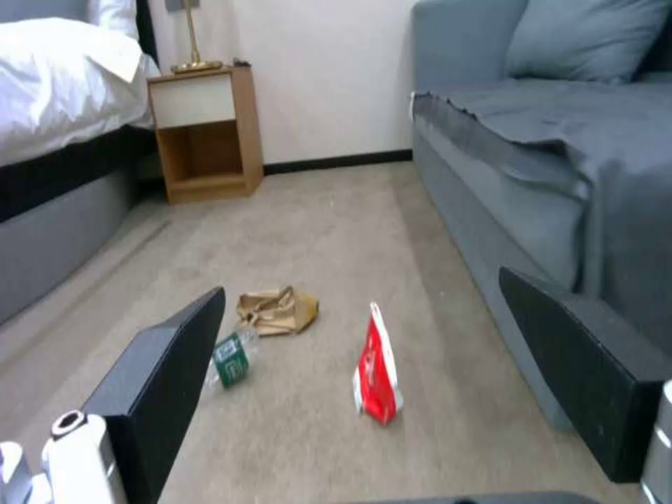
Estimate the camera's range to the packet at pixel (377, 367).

0.56 meters

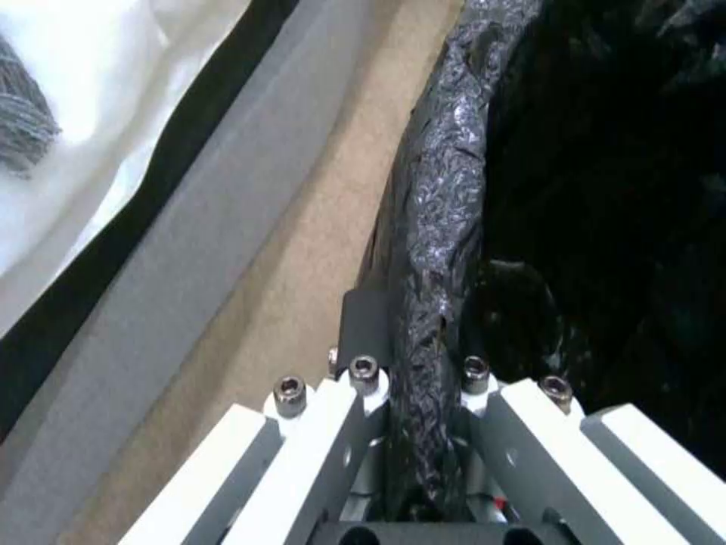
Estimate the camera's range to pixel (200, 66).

0.34 meters

